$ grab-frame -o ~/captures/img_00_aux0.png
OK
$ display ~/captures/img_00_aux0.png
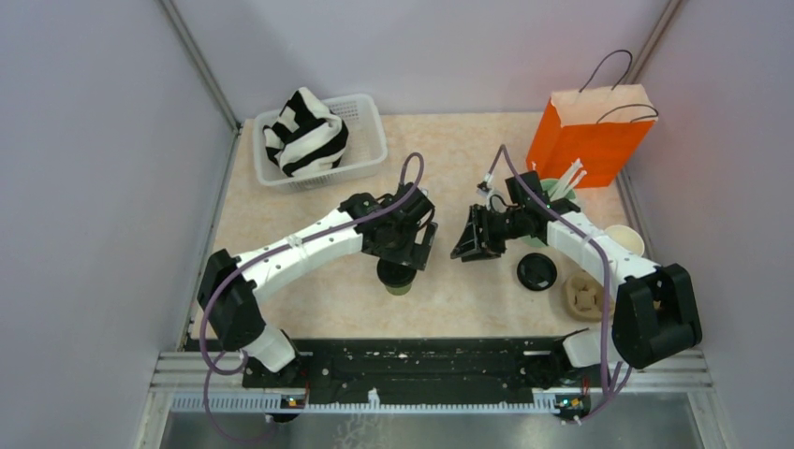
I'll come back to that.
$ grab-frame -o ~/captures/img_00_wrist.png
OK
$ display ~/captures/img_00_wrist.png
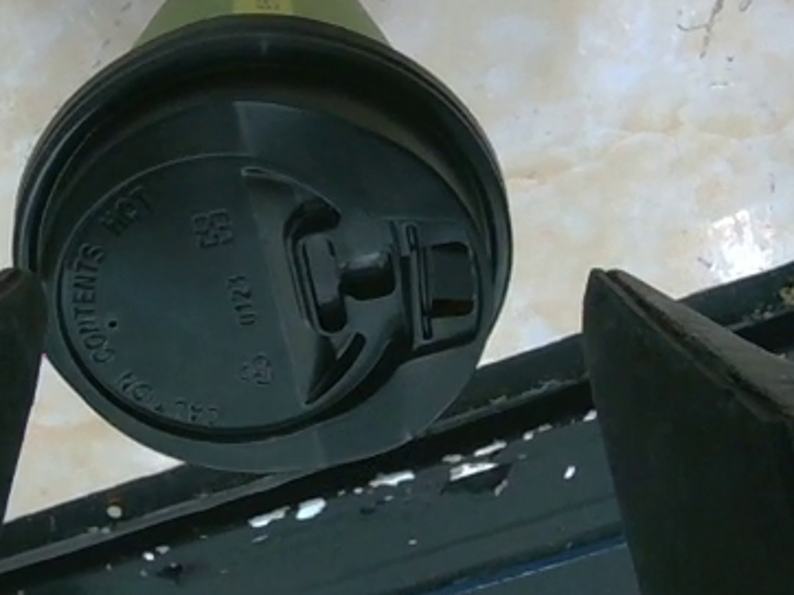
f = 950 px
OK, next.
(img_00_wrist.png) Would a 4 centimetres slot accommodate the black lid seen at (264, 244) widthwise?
no
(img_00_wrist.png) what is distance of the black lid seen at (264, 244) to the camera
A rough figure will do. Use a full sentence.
Along the camera's viewing axis, the black lid seen at (264, 244) is 16 centimetres out.
